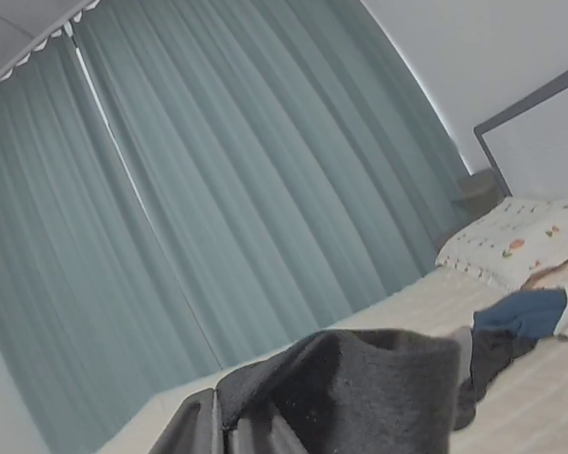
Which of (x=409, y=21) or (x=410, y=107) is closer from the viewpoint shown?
(x=409, y=21)

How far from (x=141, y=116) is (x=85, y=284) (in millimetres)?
1100

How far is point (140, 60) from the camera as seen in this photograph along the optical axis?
1.90 metres

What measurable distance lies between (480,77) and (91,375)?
2628 millimetres

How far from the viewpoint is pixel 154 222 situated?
190.2 cm

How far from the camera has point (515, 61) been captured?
104.8 centimetres

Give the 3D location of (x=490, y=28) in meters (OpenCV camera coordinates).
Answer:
(0.752, -0.674, 1.066)

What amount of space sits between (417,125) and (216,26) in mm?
1276

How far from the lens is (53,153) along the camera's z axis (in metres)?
1.95

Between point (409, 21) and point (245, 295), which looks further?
point (245, 295)

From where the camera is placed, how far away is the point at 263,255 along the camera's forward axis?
1871mm

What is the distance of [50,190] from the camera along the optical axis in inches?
76.64

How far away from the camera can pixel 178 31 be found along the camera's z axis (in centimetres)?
188.6

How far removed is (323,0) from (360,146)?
2.933 feet

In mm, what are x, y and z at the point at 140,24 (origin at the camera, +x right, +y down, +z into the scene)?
(-875, -1302, 1905)

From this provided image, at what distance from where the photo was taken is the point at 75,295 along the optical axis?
76.18 inches

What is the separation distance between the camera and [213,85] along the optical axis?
6.155 feet

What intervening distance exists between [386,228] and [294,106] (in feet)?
2.65

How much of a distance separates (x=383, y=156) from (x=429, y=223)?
0.42 m

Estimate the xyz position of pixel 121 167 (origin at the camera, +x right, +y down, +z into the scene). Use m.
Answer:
(-0.953, -0.352, 1.910)

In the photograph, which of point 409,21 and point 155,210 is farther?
point 155,210
